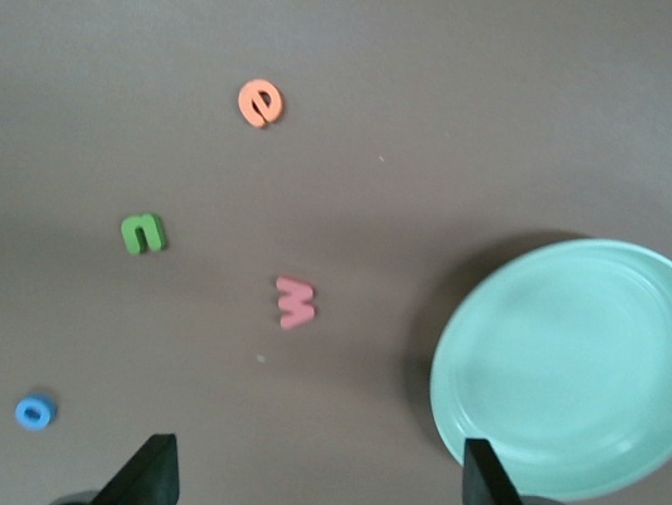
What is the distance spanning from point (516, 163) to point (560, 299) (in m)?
0.10

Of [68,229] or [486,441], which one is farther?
[68,229]

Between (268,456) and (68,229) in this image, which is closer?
(68,229)

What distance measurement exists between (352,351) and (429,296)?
0.07m

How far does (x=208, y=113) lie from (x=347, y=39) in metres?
0.10

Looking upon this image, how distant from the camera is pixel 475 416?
0.35m

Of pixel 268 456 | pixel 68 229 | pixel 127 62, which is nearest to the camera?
pixel 127 62

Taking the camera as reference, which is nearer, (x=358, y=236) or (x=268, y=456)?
(x=358, y=236)

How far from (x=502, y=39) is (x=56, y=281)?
331 mm

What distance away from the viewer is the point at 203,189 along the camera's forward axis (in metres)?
0.32

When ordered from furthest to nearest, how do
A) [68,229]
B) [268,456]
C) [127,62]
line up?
[268,456]
[68,229]
[127,62]

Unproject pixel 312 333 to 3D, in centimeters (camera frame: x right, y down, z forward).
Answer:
(-1.6, 5.7, 34.5)

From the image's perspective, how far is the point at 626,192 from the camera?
312mm

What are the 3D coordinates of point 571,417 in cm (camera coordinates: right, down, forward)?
(17.7, 12.4, 35.2)

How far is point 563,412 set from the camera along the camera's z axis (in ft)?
1.15

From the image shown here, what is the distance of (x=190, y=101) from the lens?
1.006 feet

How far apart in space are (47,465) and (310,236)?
27.8 cm

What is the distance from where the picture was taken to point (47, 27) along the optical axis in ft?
0.98

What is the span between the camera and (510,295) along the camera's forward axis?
1.061 ft

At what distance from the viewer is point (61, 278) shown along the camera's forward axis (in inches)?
13.37

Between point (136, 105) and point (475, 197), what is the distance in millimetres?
221

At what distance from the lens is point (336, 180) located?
0.32 meters

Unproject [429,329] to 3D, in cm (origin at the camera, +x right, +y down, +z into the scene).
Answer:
(6.7, 5.5, 34.1)
